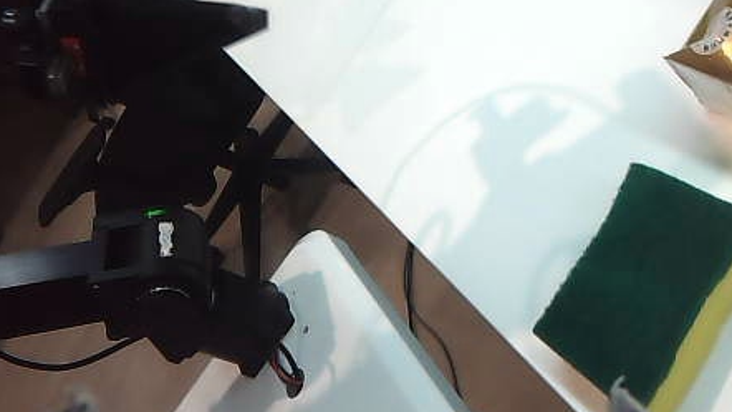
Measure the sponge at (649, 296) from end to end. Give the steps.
Real size ≈ 10.0 cm
Opposite edges: (597, 385), (709, 196)
Apparent size = √((709 − 597)² + (385 − 196)²) = 220 px
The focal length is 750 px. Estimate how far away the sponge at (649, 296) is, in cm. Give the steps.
Depth = focal length × real size / apparent size = 750 × 10.0 / 220 = 34.1 cm
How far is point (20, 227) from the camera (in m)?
3.542
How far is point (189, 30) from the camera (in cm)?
34.7
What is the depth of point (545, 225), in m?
0.440
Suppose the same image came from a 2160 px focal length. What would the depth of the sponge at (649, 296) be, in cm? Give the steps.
Depth = focal length × real size / apparent size = 2160 × 10.0 / 220 = 98.2 cm
